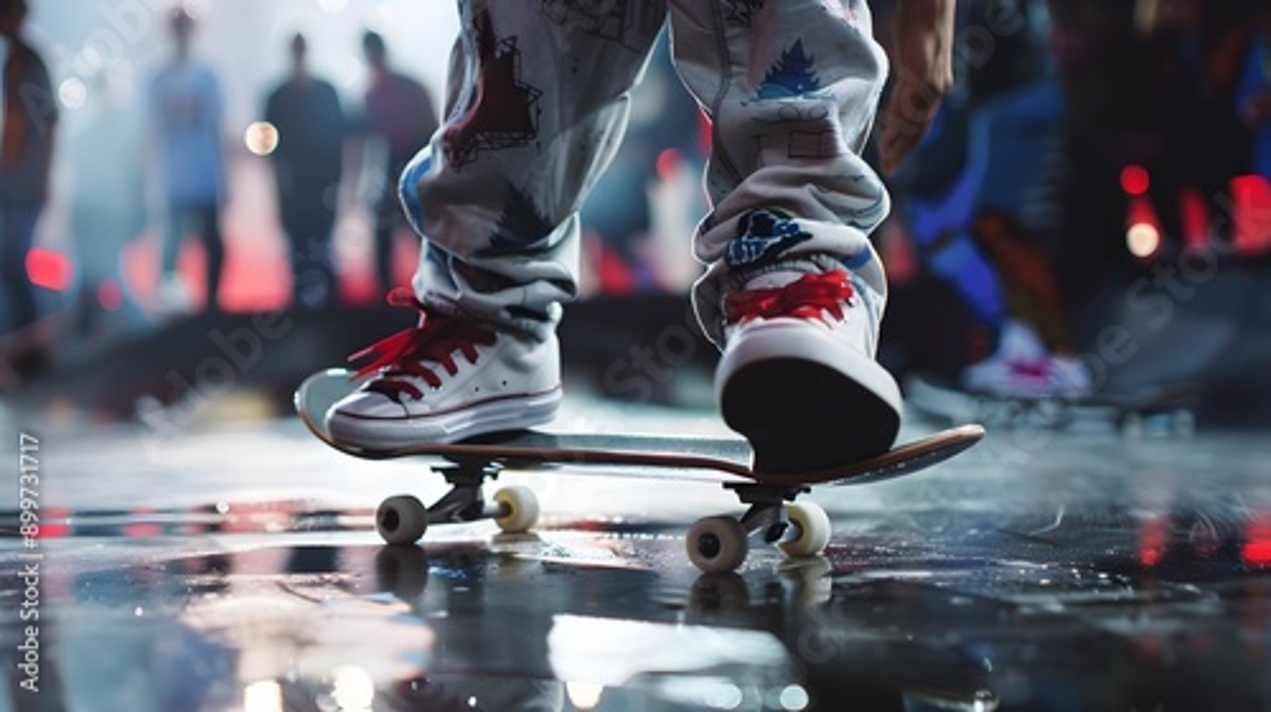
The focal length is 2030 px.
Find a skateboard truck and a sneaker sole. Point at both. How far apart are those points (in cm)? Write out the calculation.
Skateboard truck: pixel (458, 504), depth ≈ 242.0 cm
Sneaker sole: pixel (443, 423), depth ≈ 230.0 cm
Gap in the image plane ≈ 10.1 cm
Depth gap = 242.0 - 230.0 = 12.0 cm
Total distance = sqrt(gap in the image plane^2 + depth gap^2) = sqrt(10.1^2 + 12.0^2) = 15.7 cm
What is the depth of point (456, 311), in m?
2.377
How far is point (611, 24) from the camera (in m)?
2.304
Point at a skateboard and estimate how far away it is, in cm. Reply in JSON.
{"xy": [626, 461], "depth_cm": 226.3}
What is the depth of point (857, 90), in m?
2.103
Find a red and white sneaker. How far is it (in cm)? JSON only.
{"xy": [446, 385], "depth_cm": 231.6}
